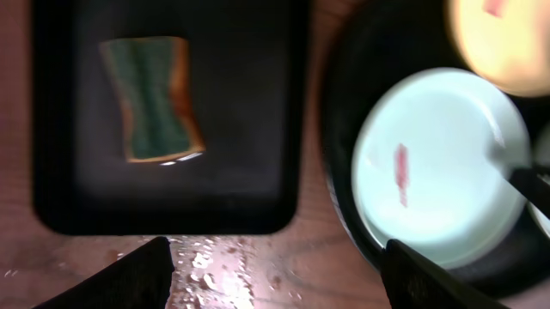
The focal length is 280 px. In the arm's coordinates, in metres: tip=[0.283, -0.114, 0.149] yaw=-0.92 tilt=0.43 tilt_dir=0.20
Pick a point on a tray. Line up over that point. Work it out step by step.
Tray: at (226, 192)
Where the gripper would land: (241, 179)
Offset right in the picture ≈ -0.013 m
Offset up in the picture ≈ -0.011 m
Picture right, in the arm's axes = (cos(yaw), sin(yaw)) = (cos(-0.92), sin(-0.92)) = (0.606, -0.796)
Picture up, in the arm's axes = (-sin(yaw), cos(yaw)) = (0.796, 0.606)
Move = offset right · picture right + offset up · picture up = -0.013 · (0.606, -0.796) + (-0.011) · (0.796, 0.606) = (-0.017, 0.004) m
Target = tip + move = (0.283, -0.114) + (-0.017, 0.004) = (0.266, -0.110) m
Distance to move = √((-0.017)² + 0.004²) = 0.017 m
Already lined up (within 0.02 m)? 0.017 < 0.02, so yes
